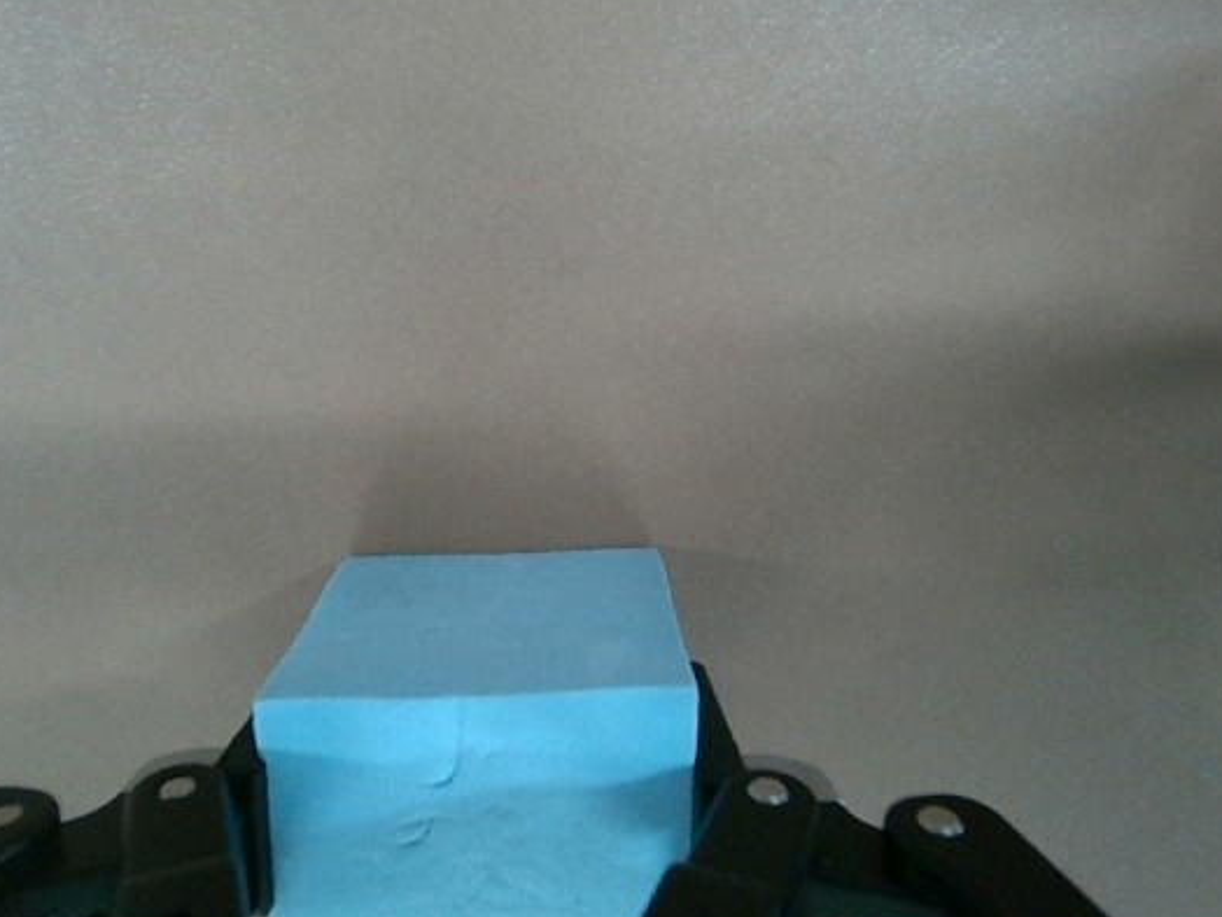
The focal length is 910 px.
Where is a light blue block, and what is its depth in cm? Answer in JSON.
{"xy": [476, 722], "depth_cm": 11.8}
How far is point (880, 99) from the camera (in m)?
0.159
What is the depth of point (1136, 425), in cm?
16.9
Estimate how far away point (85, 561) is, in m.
0.172
